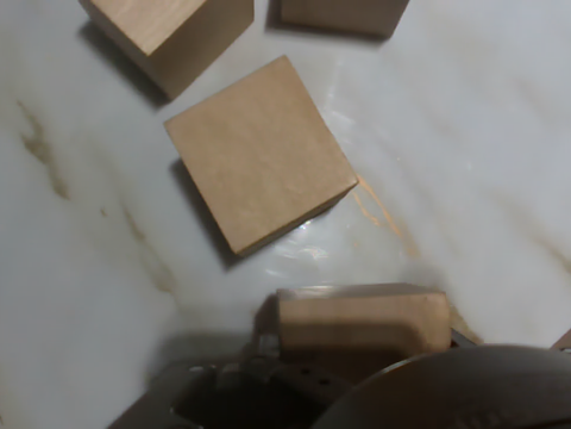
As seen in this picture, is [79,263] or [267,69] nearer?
[267,69]

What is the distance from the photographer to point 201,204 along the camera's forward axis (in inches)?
10.59

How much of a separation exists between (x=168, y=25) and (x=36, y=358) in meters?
0.168

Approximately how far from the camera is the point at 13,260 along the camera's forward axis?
0.261 m

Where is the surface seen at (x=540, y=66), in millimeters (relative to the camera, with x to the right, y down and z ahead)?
(131, -76, 284)

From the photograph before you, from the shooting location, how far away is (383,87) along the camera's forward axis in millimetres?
279

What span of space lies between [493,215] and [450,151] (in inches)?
1.50

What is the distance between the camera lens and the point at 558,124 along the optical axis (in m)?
0.282

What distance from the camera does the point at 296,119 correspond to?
215 mm

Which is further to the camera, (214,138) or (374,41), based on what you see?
(374,41)

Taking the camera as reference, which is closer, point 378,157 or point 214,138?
point 214,138

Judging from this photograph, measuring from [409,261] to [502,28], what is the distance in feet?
0.428

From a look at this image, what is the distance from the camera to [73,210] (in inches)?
10.45

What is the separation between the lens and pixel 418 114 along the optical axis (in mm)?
279

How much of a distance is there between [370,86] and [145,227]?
13.5 centimetres

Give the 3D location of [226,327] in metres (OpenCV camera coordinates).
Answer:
(-0.029, 0.055, 0.264)

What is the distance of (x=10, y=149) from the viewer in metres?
0.267

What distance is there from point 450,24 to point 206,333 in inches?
7.90

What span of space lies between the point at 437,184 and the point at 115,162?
16.3 cm

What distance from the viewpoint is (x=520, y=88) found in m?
0.282

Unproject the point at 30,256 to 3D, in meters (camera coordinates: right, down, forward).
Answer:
(-0.126, 0.021, 0.262)
